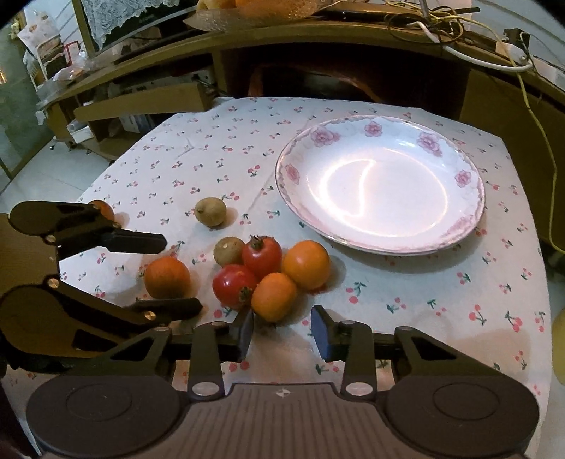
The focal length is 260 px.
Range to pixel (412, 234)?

It's roughly 18.3 centimeters from the lens.

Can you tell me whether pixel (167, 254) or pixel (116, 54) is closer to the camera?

The closer one is pixel (167, 254).

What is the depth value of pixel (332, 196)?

22.0 centimeters.

